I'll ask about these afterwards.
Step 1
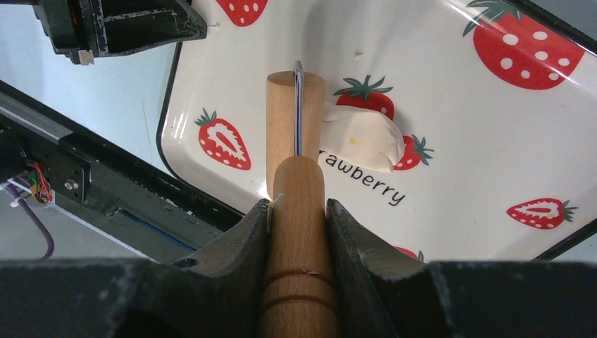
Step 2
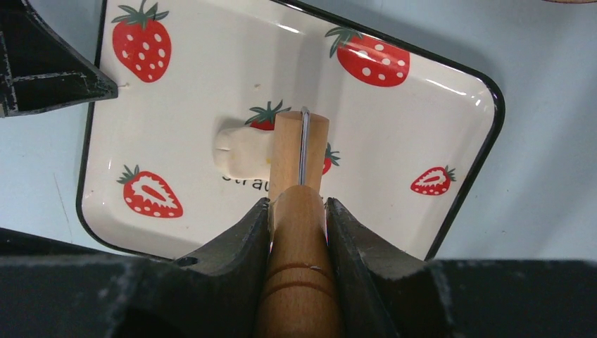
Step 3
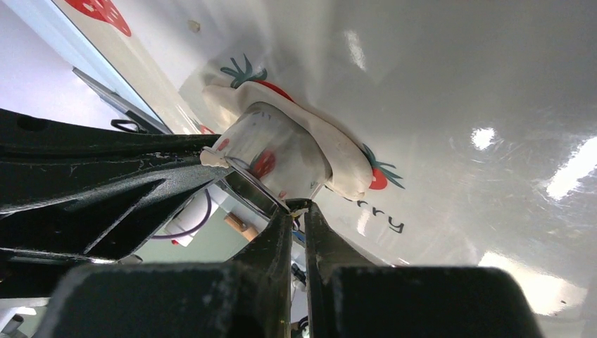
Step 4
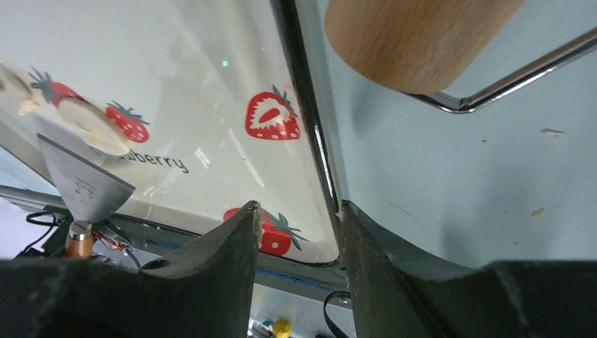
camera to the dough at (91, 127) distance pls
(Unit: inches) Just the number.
8.8

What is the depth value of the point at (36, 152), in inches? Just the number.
12.7

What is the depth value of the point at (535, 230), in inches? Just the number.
6.0

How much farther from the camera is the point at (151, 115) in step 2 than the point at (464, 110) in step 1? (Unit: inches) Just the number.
2.0

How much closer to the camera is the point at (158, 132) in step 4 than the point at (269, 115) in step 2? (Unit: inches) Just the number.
3.0

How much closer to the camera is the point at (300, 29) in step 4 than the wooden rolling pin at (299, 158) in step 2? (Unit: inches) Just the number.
4.0

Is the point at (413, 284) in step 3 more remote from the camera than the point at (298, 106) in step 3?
Nope.

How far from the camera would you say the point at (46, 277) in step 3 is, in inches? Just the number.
5.5

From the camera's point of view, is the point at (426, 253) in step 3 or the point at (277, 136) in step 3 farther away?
point at (426, 253) in step 3

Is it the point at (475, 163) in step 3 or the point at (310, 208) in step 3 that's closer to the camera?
point at (475, 163) in step 3

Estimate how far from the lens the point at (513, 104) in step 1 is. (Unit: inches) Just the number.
8.4

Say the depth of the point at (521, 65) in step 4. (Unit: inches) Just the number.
3.8

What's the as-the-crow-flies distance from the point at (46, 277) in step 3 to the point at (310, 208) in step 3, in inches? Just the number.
5.0

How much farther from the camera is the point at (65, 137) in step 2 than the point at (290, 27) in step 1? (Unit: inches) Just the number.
2.1

